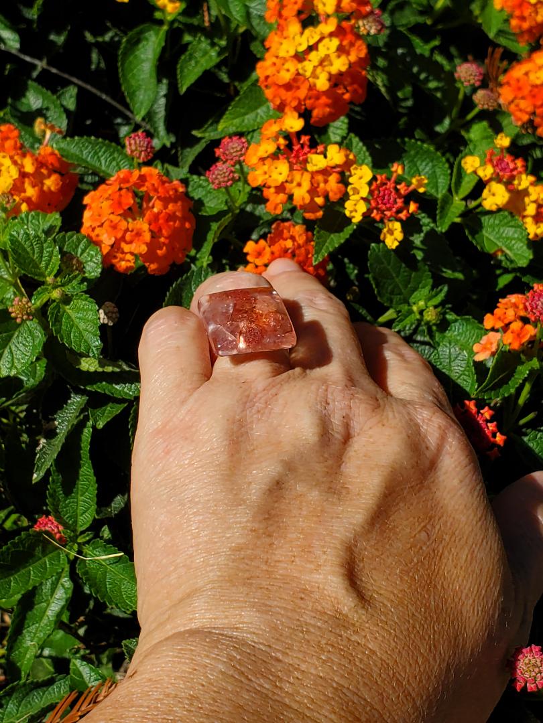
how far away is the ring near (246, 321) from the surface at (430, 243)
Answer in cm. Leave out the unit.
10.5

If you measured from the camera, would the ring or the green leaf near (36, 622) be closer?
ring

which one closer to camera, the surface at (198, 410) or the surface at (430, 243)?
surface at (198, 410)

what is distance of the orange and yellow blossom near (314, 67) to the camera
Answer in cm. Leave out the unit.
33.3

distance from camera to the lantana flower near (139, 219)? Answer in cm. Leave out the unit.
32.9

